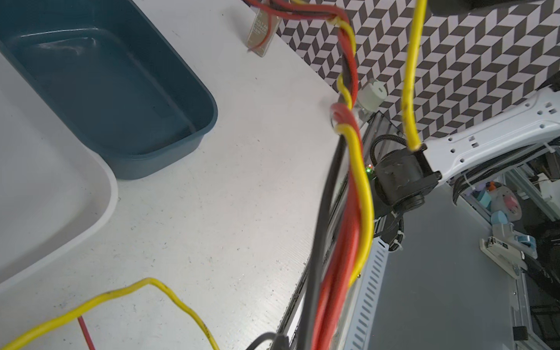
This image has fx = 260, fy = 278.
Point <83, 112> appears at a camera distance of 14.5 in.
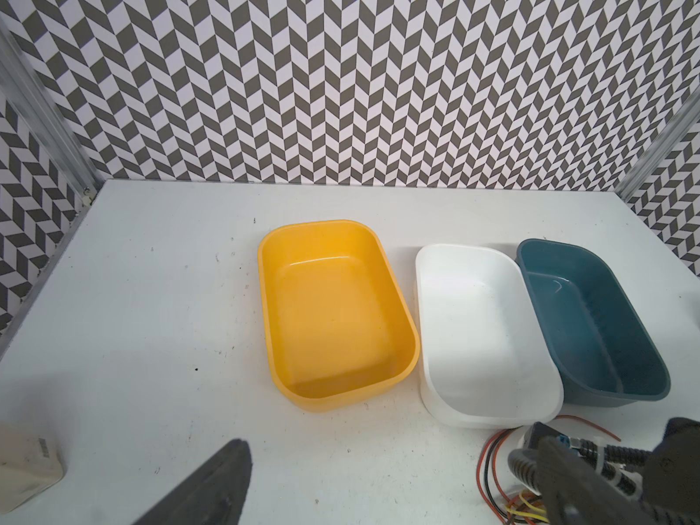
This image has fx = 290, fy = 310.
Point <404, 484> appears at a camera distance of 11.4 in.
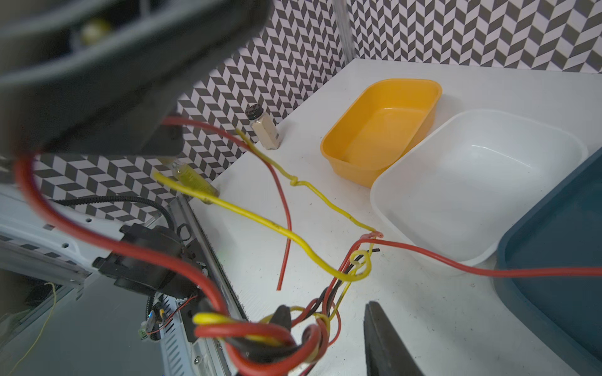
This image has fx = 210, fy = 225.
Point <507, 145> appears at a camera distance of 13.1 in.
